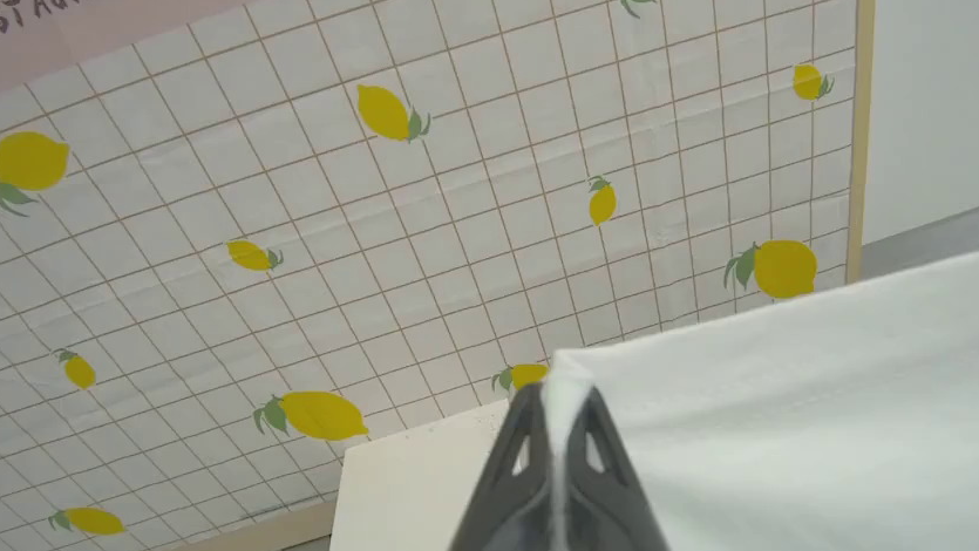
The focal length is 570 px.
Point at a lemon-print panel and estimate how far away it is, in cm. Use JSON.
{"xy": [314, 253], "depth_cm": 59.0}
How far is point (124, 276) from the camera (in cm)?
56.6
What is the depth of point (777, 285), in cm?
70.7
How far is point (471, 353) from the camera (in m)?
0.690
